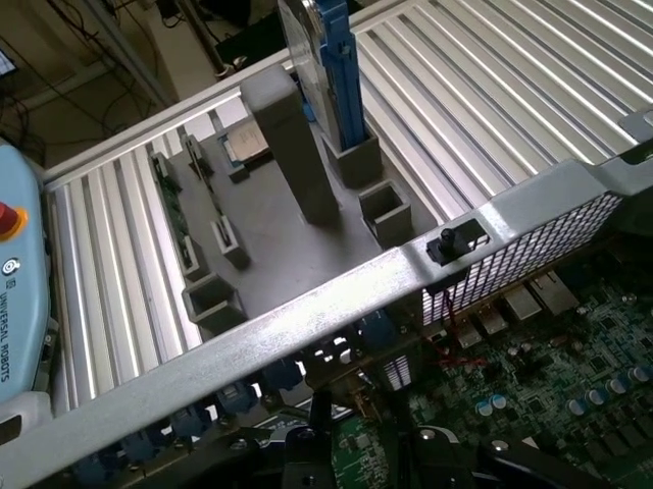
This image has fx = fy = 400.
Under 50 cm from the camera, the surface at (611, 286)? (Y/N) Y
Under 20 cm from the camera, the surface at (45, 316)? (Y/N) N
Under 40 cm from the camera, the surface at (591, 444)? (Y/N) Y
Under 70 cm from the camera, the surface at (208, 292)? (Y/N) Y
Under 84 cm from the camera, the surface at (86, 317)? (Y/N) Y
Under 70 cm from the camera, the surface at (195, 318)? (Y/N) Y
